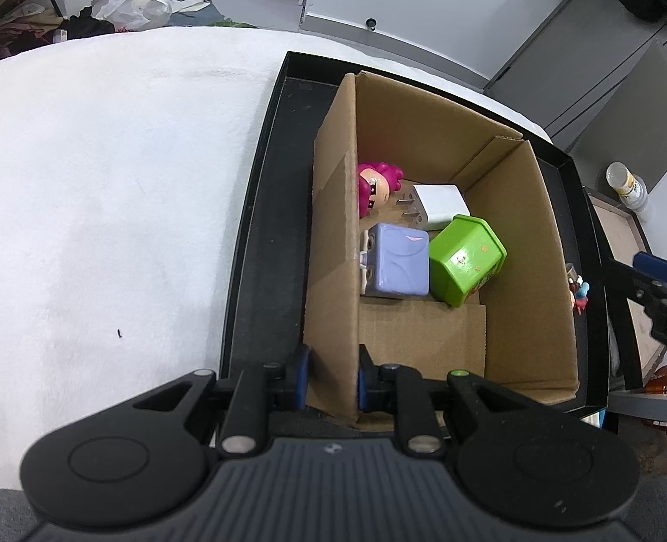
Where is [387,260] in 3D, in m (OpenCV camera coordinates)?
(0.033, -0.006, 0.189)

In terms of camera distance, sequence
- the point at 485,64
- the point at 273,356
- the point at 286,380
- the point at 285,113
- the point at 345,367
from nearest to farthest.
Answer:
the point at 286,380, the point at 345,367, the point at 273,356, the point at 285,113, the point at 485,64

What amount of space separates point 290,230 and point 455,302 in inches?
5.11

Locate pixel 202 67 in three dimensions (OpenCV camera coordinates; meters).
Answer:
(-0.136, -0.212, 0.259)

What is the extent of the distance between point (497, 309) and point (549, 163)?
0.306 meters

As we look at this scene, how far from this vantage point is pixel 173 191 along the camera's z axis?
0.214 m

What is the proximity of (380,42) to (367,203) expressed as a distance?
1277 millimetres

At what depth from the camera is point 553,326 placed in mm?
172

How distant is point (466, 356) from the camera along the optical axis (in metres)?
0.223

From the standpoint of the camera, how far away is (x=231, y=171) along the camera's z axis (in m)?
0.233

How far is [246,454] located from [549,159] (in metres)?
0.497

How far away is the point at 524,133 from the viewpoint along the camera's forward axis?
332mm

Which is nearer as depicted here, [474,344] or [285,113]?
[474,344]

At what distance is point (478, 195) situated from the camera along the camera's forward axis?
258 millimetres

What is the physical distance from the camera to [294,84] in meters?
0.287

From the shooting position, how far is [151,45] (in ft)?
0.824

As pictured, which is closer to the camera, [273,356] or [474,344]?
[273,356]

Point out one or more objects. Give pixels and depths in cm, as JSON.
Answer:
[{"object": "black tray", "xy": [268, 230], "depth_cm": 22.6}, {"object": "lilac cube", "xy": [397, 265], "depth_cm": 19.1}, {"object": "green container", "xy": [465, 258], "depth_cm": 20.1}, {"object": "pink figurine", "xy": [374, 189], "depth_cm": 21.4}, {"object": "cardboard box", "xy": [544, 265], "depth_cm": 18.7}, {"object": "white charger", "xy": [439, 201], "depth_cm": 23.8}]
